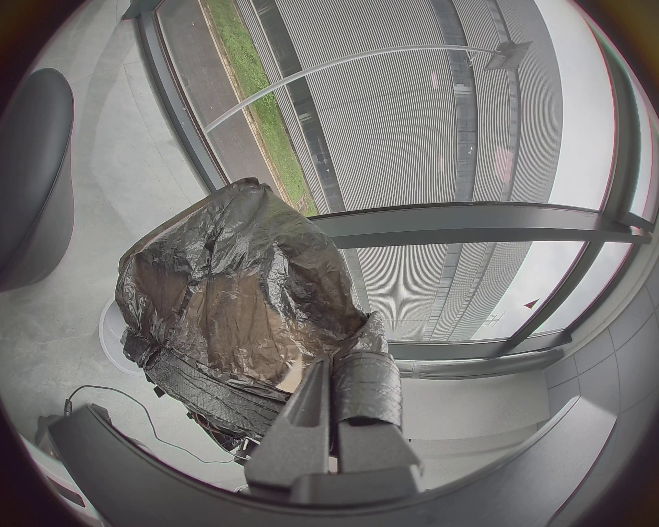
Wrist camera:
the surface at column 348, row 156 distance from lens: 0.583 m
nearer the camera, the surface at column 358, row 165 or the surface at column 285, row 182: the surface at column 358, row 165
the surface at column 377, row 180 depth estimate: 0.625 m
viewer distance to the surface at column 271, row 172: 0.679 m
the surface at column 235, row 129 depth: 0.562 m
